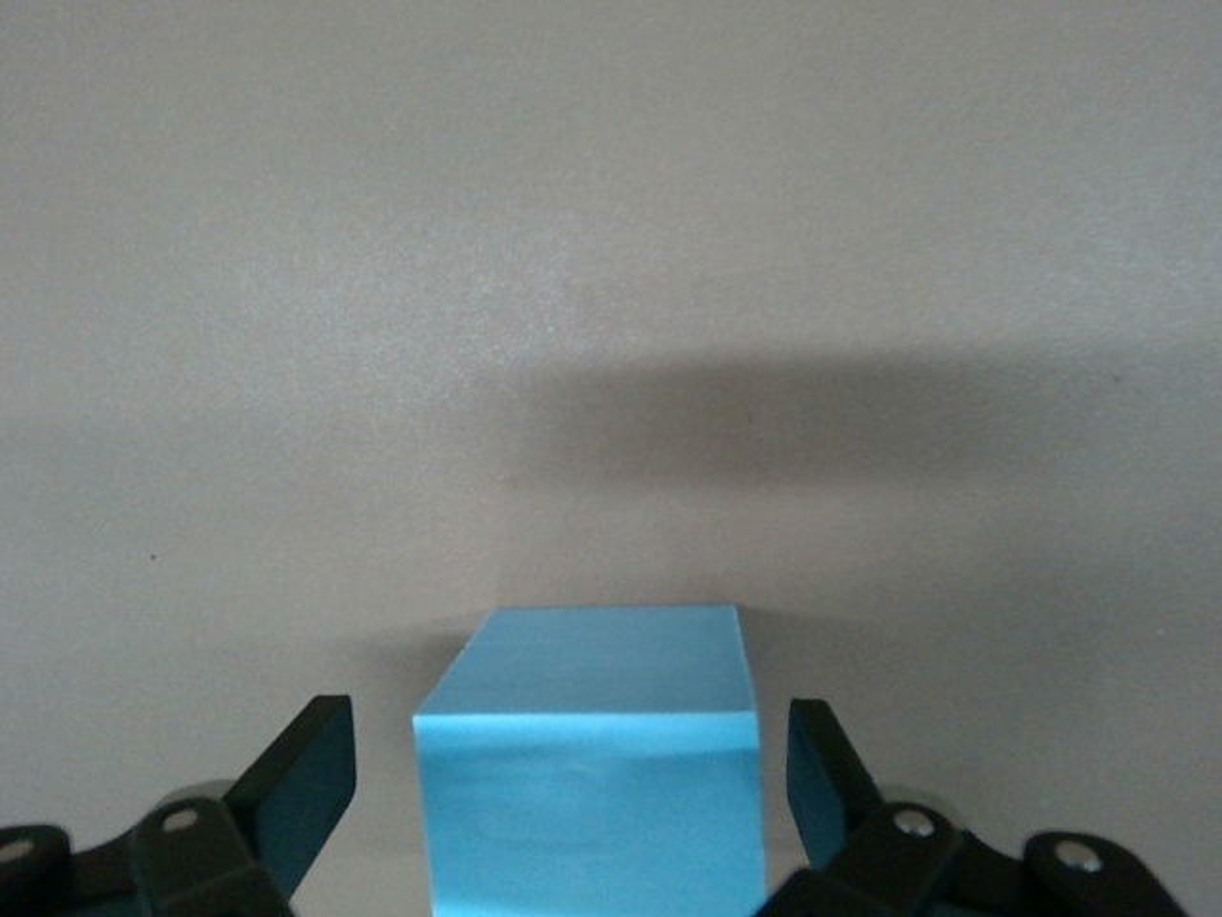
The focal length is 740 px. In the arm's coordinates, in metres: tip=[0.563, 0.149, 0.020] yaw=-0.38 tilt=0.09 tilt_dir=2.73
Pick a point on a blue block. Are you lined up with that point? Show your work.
Blue block: at (587, 736)
Where the gripper would land: (570, 746)
Error right in the image ~ 0.010 m
Error up in the image ~ 0.021 m
Image right, in the arm's axes = (cos(yaw), sin(yaw)) = (cos(-0.38), sin(-0.38)) = (0.929, -0.371)
Image up, in the arm's axes = (-sin(yaw), cos(yaw)) = (0.371, 0.929)
Move = error right * image right + error up * image up = 0.010 * (0.929, -0.371) + 0.021 * (0.371, 0.929) = (0.017, 0.016) m
Target = tip + move = (0.563, 0.149) + (0.017, 0.016) = (0.580, 0.165) m
Length of the move = sqrt(0.017**2 + 0.016**2) = 0.023 m
Lined up (within 0.02 m)? 0.023 >= 0.02, so no
